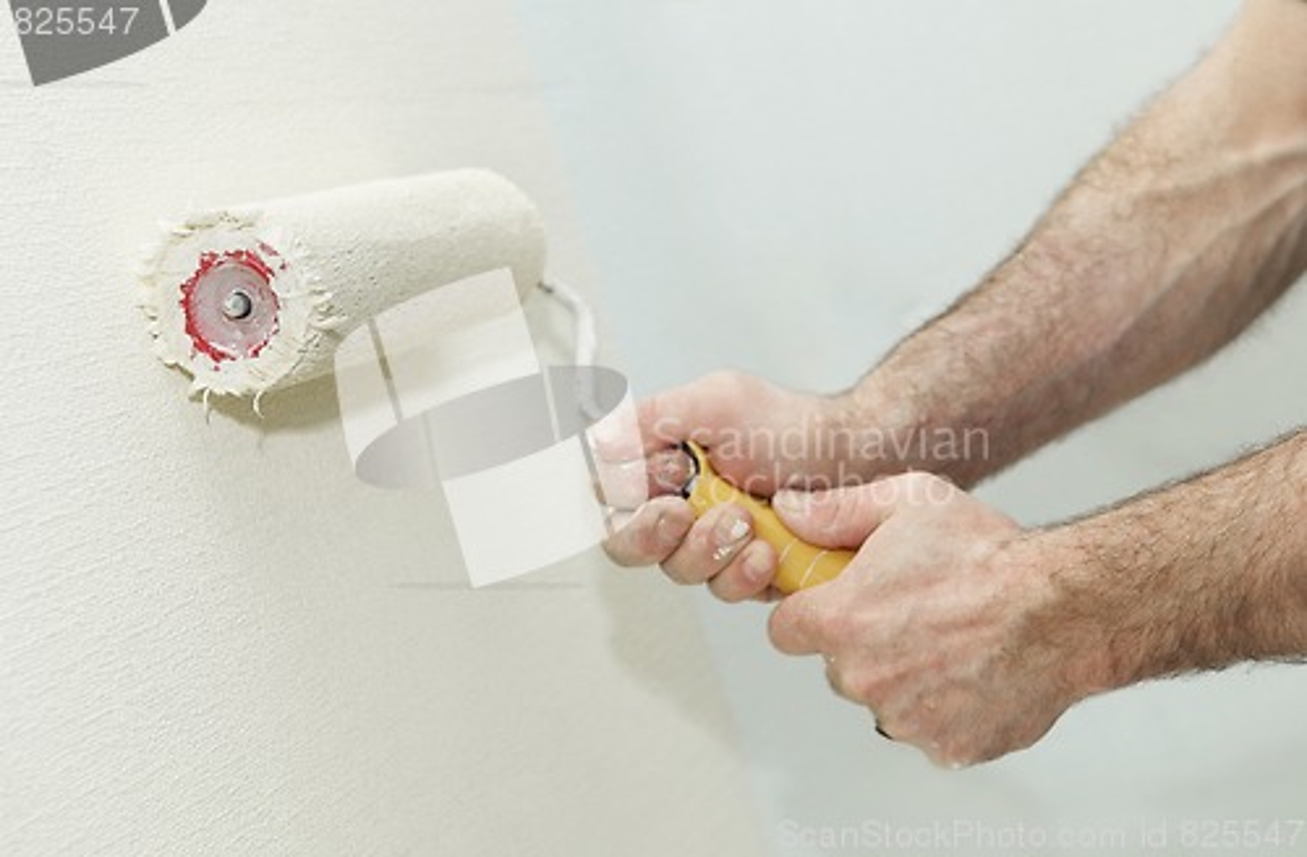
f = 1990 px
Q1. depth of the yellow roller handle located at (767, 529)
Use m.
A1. 0.850

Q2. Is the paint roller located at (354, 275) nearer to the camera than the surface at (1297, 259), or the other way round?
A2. paint roller located at (354, 275)

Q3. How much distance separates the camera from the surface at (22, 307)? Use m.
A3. 0.692

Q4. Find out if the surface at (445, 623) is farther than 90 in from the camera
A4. no

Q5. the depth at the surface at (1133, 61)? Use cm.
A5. 99.4

